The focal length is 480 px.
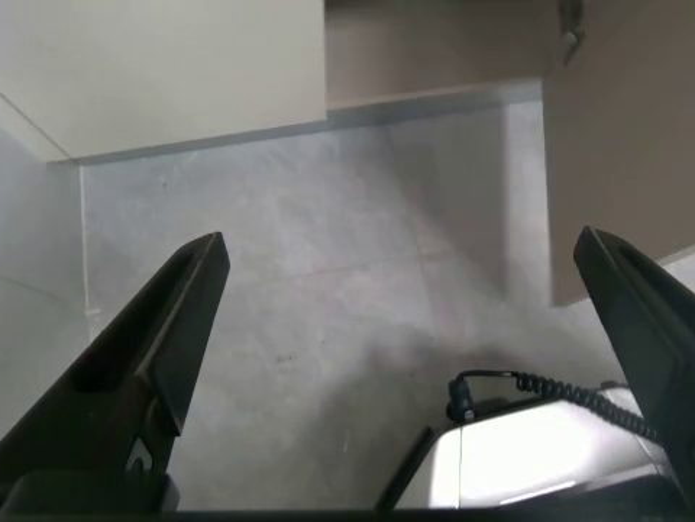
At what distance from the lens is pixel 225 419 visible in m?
0.707

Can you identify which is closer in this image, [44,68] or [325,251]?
[44,68]

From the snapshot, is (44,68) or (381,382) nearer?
(44,68)

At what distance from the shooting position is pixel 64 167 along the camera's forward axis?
0.730 meters

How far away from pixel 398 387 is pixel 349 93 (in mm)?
455

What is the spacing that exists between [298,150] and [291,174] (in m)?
0.047

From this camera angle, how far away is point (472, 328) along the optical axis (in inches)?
30.00

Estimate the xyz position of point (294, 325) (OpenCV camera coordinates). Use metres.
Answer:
(-0.084, 0.102, 0.750)

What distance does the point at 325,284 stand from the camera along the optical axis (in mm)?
769

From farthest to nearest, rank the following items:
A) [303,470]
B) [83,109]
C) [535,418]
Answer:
[303,470], [83,109], [535,418]

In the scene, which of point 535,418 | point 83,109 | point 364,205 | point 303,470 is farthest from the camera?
point 364,205

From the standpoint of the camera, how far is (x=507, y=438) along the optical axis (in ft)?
1.606

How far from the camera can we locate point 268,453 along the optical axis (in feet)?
2.284

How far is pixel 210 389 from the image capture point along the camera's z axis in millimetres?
715

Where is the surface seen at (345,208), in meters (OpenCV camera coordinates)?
(-0.004, -0.089, 0.801)

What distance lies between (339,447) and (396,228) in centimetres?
36.2

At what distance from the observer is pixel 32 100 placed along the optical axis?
22.14 inches

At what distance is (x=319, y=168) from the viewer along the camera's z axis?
2.658 ft

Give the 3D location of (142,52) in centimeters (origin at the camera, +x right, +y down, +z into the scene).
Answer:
(-22.6, -22.9, 52.5)

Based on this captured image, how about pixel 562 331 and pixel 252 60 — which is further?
pixel 562 331

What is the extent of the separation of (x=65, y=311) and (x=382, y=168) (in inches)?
21.14

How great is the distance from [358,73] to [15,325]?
57.2cm

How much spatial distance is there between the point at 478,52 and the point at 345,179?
0.970ft
